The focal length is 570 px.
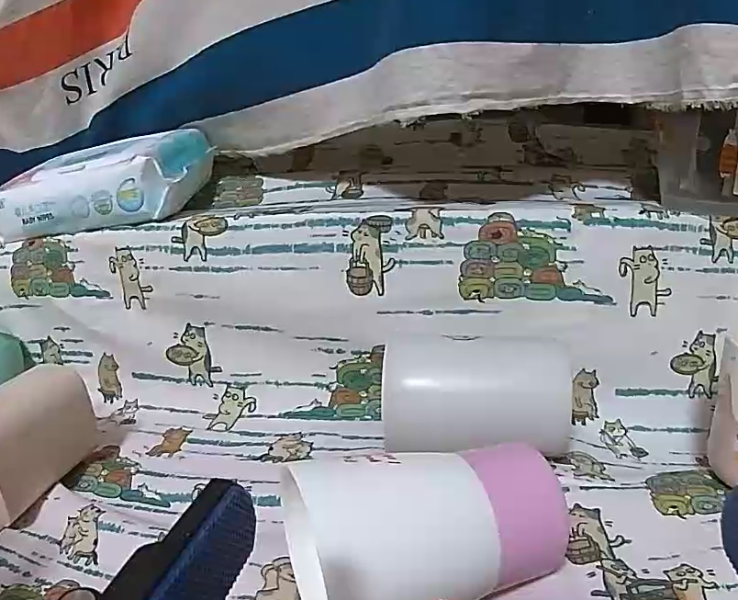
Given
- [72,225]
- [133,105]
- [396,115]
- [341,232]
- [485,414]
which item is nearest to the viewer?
[485,414]

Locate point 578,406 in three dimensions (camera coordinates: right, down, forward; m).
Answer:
(0.154, 0.080, 0.393)

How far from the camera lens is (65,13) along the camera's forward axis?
17.60 inches

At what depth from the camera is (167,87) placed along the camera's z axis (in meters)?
0.472

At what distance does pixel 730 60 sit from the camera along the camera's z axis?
10.72 inches

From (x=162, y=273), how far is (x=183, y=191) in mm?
72

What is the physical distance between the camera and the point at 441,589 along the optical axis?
18.8 cm

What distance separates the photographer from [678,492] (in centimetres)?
28.3

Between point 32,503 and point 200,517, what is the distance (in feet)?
0.941

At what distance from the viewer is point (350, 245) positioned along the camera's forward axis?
1.312 feet

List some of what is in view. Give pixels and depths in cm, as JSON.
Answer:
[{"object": "toppled white-and-pink cup", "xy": [426, 542], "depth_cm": 18.8}]

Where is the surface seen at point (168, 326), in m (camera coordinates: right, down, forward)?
(-0.165, 0.020, 0.440)

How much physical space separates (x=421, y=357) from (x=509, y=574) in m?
0.148

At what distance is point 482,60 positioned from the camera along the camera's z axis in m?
0.336

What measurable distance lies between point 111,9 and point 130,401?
0.373m

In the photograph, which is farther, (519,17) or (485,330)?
(485,330)

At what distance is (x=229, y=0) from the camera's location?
1.362ft

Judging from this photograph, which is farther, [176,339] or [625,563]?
[176,339]
